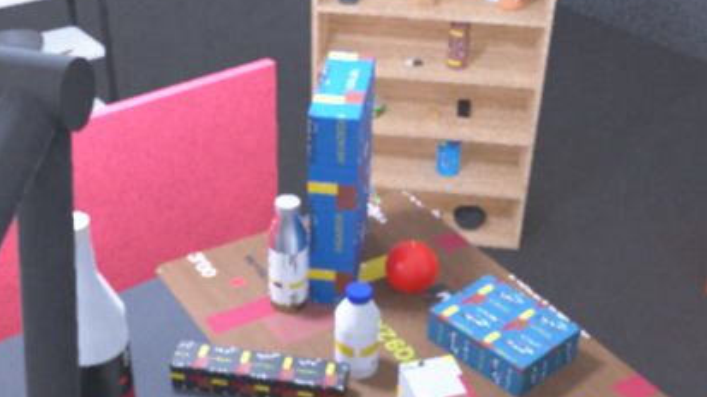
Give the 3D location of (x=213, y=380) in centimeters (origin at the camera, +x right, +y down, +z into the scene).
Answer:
(-16.9, 22.0, 115.2)

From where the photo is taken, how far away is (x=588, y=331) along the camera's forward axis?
240.2 centimetres

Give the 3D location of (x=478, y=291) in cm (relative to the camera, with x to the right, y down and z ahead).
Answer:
(16.5, 12.4, 127.2)

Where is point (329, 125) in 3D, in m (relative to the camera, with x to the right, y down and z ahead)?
(-0.029, -0.088, 1.175)

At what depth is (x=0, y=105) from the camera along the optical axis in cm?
65.2

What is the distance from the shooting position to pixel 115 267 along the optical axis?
157.2 centimetres

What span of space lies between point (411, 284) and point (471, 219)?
1504 millimetres

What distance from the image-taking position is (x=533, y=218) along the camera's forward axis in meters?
2.845

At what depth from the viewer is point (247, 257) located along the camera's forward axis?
4.624 feet

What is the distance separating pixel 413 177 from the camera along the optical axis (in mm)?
2680

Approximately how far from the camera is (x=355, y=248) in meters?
1.275

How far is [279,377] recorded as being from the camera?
1.135 metres

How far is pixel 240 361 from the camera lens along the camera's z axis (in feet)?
3.795
